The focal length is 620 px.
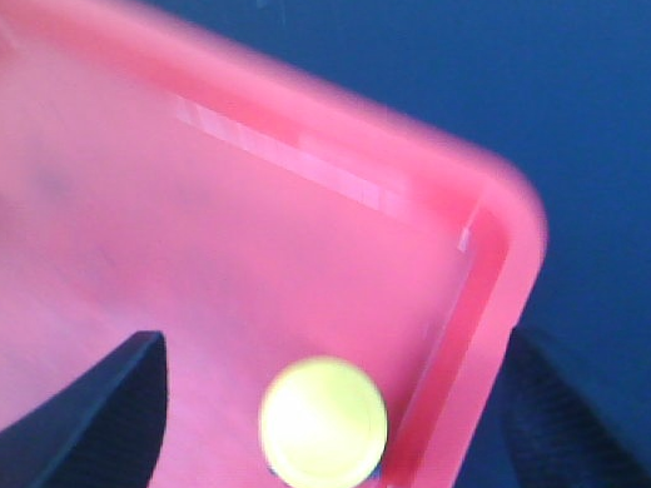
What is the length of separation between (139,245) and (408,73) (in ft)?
0.543

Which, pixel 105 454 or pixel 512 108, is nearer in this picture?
pixel 105 454

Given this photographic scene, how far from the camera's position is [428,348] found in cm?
27.3

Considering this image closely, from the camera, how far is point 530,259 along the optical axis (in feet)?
0.834

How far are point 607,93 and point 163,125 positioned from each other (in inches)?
9.12

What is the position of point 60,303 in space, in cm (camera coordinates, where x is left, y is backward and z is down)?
(12.0, -28.6, 2.7)

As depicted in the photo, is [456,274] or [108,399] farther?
[456,274]

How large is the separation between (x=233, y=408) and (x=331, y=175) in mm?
117

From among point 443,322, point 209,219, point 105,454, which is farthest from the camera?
point 209,219

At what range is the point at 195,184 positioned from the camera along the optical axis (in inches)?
12.05

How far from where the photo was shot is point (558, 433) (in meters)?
0.097

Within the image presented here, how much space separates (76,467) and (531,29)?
330 mm

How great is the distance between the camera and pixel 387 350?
10.74 inches

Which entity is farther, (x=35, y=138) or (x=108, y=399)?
(x=35, y=138)

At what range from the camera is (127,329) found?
280mm

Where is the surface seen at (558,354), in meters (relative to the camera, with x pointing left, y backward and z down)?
(-0.040, -0.107, 0.019)

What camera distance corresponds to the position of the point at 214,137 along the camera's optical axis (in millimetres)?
316

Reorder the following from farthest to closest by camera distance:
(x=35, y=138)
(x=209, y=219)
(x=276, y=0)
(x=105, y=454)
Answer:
(x=276, y=0) → (x=35, y=138) → (x=209, y=219) → (x=105, y=454)

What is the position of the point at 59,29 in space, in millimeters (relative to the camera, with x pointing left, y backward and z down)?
(139, -326, -113)

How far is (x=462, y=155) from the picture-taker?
275mm

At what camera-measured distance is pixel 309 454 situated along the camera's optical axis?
0.190 m

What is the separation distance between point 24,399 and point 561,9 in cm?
33.5

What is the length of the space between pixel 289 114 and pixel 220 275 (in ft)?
0.270
